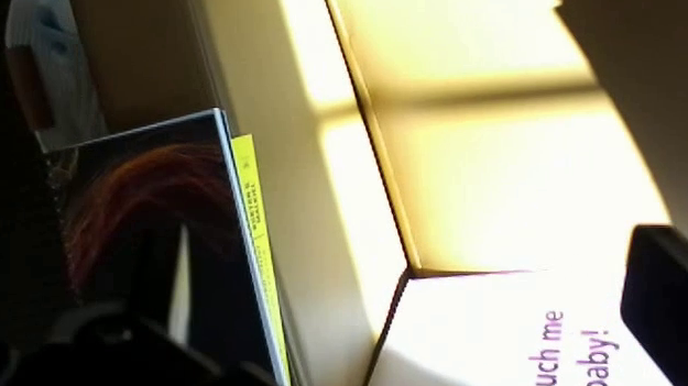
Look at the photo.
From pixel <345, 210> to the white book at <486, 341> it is sixteen centimetres.
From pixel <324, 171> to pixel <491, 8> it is nineteen centimetres.
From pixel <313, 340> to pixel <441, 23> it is thirty centimetres.
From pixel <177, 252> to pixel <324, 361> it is forty-seven centimetres.
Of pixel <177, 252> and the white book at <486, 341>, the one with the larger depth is the white book at <486, 341>.
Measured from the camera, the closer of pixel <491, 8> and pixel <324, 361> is pixel <324, 361>.
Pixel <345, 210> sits sixty-nine centimetres from the camera.
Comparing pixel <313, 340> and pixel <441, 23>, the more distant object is pixel <441, 23>.
